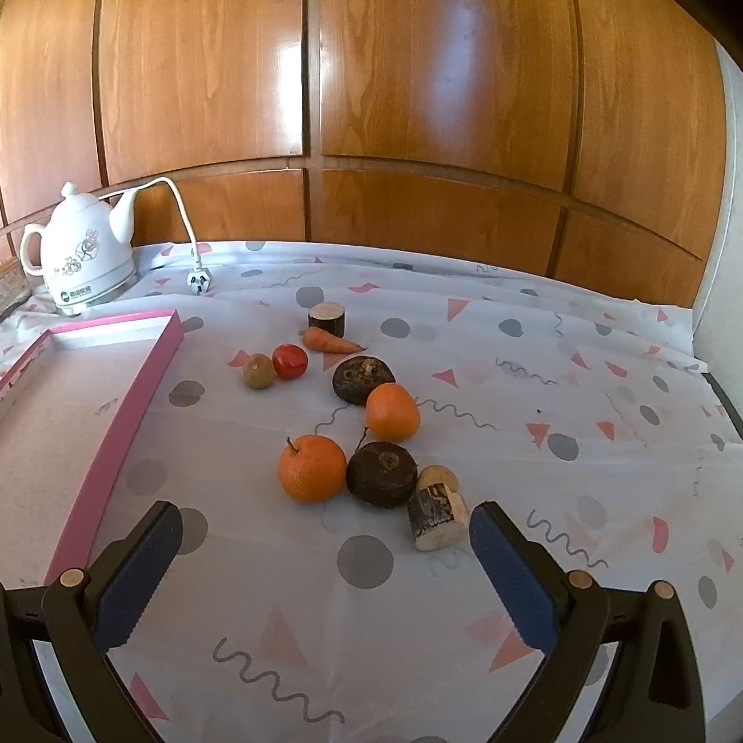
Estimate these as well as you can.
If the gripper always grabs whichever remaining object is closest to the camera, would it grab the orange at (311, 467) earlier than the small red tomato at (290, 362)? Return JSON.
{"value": "yes"}
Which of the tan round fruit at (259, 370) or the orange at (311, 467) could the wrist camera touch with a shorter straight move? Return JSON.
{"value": "the orange"}
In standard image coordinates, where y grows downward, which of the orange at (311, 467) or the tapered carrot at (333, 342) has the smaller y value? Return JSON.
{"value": "the tapered carrot"}
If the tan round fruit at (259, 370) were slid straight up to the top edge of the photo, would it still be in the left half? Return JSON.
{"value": "yes"}
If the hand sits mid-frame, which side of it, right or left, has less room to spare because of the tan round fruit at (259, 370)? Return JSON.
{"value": "left"}
